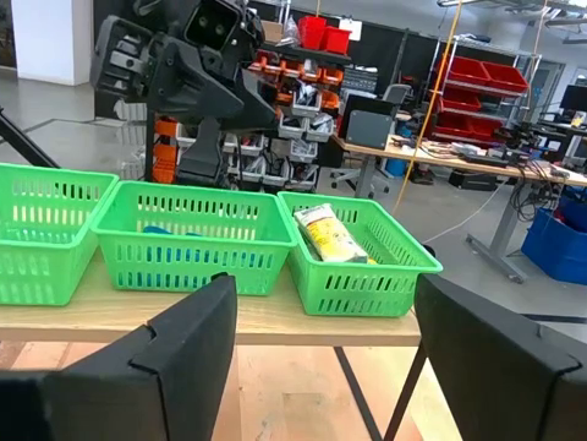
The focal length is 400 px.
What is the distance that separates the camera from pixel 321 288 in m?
0.309

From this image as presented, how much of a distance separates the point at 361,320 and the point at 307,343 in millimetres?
52

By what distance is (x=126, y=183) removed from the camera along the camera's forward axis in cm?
36.5

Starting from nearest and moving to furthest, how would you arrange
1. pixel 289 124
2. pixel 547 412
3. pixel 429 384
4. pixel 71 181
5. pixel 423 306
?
1. pixel 547 412
2. pixel 423 306
3. pixel 71 181
4. pixel 429 384
5. pixel 289 124

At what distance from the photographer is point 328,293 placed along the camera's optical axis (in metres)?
0.312

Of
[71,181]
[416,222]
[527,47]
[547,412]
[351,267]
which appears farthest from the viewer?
[527,47]

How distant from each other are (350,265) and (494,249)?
9.999 ft

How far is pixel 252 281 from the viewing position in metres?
0.323

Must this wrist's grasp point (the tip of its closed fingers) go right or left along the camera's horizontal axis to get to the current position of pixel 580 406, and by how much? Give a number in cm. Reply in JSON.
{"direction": "right", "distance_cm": 3.0}

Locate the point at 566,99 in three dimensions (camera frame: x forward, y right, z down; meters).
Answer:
(4.530, 3.136, -1.383)

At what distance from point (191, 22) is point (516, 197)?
2.908m

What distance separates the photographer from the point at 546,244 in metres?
2.996

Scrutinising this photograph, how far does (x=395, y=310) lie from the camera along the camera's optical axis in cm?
33.3

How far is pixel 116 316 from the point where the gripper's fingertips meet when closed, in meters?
0.224

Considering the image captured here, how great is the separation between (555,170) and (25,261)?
3174 mm

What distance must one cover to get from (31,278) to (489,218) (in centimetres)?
419.2

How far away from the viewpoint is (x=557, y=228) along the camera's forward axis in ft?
9.504

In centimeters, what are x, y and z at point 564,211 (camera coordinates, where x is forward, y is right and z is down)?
(294.5, 202.1, -6.8)

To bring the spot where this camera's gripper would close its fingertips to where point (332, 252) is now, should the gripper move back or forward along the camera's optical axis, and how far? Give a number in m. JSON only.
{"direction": "forward", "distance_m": 0.219}

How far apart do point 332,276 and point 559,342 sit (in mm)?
239

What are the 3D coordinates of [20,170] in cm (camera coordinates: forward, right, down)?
(35.8, -25.4, -4.6)

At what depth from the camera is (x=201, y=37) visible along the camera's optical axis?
1.178ft

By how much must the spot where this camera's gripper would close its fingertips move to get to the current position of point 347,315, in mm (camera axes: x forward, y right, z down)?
(220, 37, 60)

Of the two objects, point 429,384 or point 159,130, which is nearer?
point 429,384

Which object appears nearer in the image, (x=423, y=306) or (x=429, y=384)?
(x=423, y=306)

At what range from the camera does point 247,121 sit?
1.168 ft

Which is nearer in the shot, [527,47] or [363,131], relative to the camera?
[363,131]
